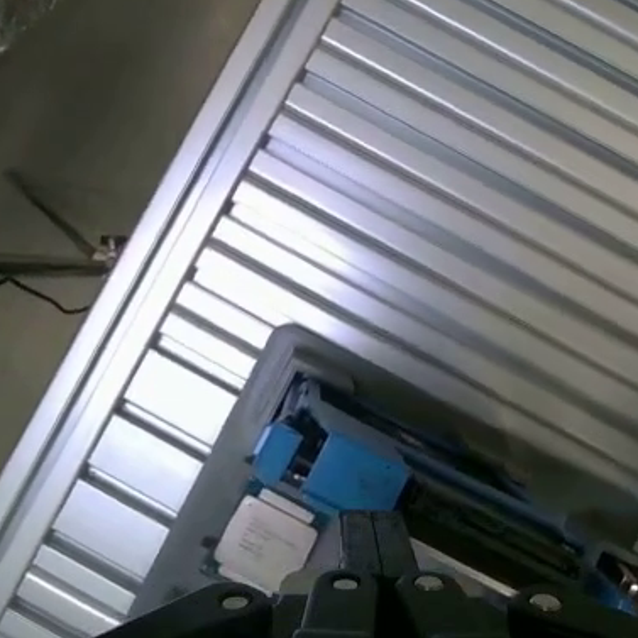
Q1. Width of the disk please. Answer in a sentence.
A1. The true width of the disk is 2.5 cm.

